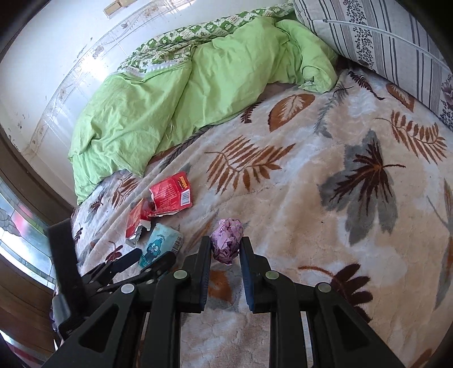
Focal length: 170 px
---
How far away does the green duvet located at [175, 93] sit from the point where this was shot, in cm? The green duvet located at [175, 93] appears at a camera distance of 39.2cm.
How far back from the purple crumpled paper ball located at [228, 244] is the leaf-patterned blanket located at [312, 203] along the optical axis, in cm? The range offset of the leaf-patterned blanket located at [312, 203] beyond the purple crumpled paper ball located at [228, 244] is 6.8cm.
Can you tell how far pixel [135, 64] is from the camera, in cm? From the lens, pixel [135, 64] is about 40.4cm away.
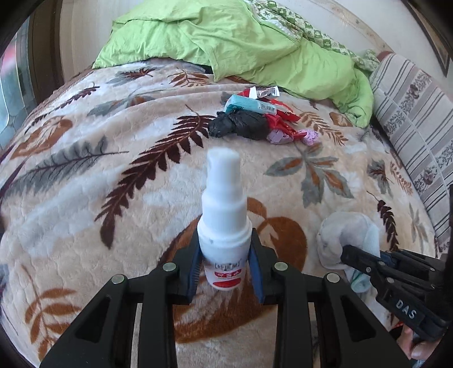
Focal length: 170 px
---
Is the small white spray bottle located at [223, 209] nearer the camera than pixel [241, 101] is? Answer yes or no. yes
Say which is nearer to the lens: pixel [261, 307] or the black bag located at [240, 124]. Looking at pixel [261, 307] and the black bag located at [240, 124], the camera sits closer to pixel [261, 307].
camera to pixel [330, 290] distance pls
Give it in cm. The distance between the camera and pixel [330, 290] comes out to 5.6cm.
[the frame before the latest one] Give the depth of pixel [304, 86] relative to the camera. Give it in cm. Pixel [304, 86] is at a depth of 35.9cm.
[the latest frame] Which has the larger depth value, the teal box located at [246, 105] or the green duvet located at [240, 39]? In terms of distance to the camera, between the teal box located at [246, 105] and the green duvet located at [240, 39] the larger belongs to the green duvet.
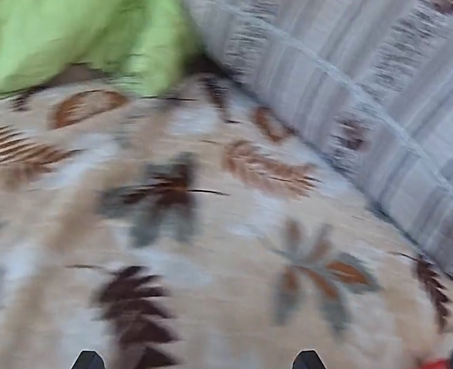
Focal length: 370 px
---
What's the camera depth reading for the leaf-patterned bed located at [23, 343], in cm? The depth at the leaf-patterned bed located at [23, 343] is 20.2cm.
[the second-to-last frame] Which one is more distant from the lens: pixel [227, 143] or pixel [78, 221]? Of pixel [227, 143] and pixel [78, 221], the one sitting further away is pixel [227, 143].
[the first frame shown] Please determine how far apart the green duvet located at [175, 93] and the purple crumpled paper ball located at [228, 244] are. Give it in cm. The 3D distance between the green duvet located at [175, 93] and the purple crumpled paper ball located at [228, 244] comes to 43.3cm.
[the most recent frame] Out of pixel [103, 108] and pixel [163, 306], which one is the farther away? For pixel [103, 108] versus pixel [163, 306], the deeper object is pixel [103, 108].
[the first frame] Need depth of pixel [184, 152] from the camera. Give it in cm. The camera sees pixel [184, 152] at a depth of 39.6cm.
